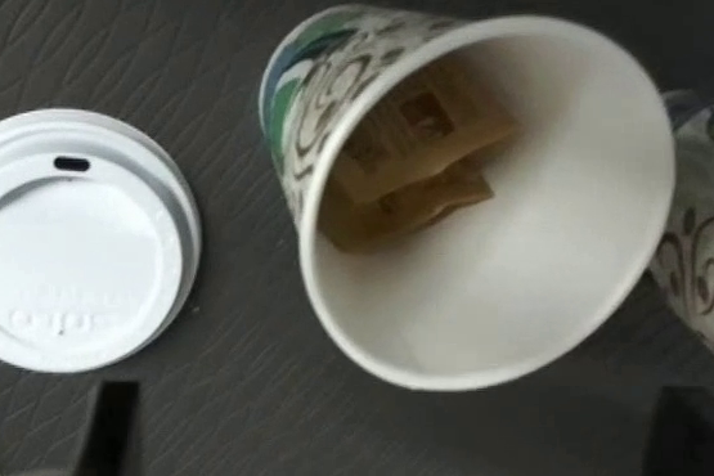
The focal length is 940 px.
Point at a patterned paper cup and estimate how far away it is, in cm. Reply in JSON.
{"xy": [458, 309], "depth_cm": 25.3}
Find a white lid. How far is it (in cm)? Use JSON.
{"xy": [63, 215], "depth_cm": 30.2}
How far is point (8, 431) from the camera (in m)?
0.352
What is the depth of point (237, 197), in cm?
32.6
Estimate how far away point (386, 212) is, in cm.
27.7
